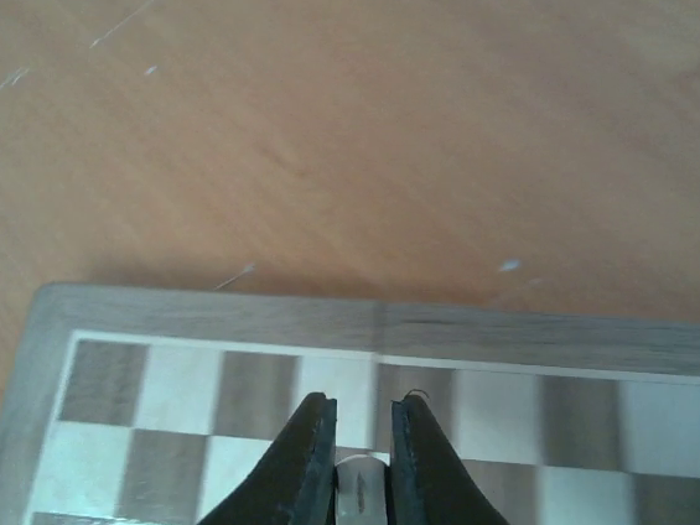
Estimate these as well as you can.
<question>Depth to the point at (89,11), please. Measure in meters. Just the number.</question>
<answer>0.271</answer>
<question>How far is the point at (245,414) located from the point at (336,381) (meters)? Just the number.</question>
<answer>0.034</answer>
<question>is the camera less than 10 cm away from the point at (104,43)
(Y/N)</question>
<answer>N</answer>
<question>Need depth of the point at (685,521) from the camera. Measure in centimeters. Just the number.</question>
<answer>15.7</answer>
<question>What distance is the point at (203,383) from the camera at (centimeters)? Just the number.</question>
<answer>18.1</answer>
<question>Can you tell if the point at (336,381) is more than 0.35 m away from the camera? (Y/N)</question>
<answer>N</answer>
